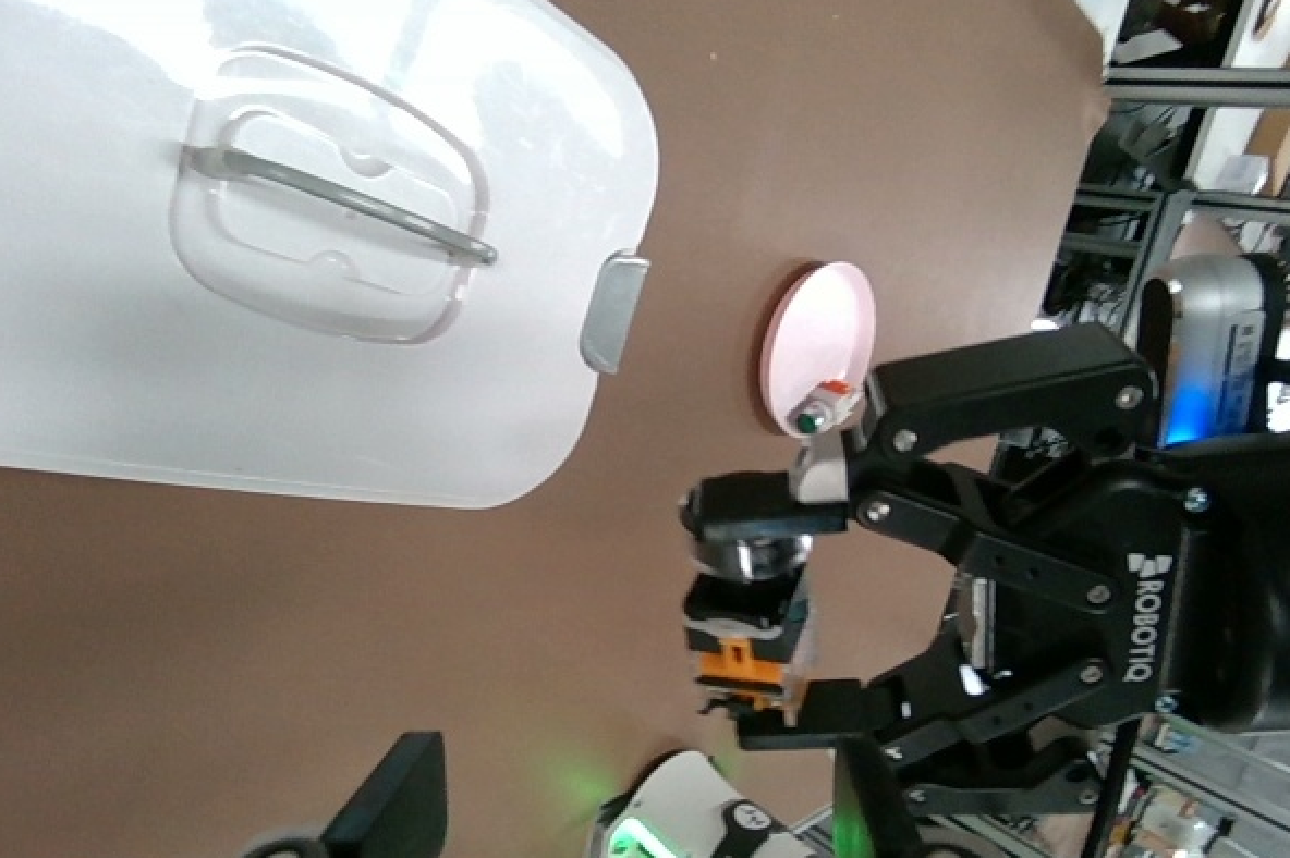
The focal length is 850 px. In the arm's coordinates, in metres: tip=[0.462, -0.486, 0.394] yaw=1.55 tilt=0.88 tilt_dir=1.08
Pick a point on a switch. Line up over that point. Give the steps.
Switch: at (741, 650)
Spot straight below the gripper: (183, 458)
Gap right in the image ≈ 0.115 m
Gap up in the image ≈ -0.065 m
Image right, in the arm's axes = (cos(yaw), sin(yaw)) = (cos(1.55), sin(1.55)) = (0.021, 1.000)
Image up, in the arm's axes = (-sin(yaw), cos(yaw)) = (-1.000, 0.021)
Move = gap right × image right + gap up × image up = 0.115 × (0.021, 1.000) + (-0.065) × (-1.000, 0.021) = (0.067, 0.114) m
Goal = tip + move = (0.462, -0.486) + (0.067, 0.114) = (0.529, -0.372) m
Distance to move = √(0.067² + 0.114²) = 0.132 m
Already lined up (within 0.02 m)? 0.132 ≥ 0.02, so no
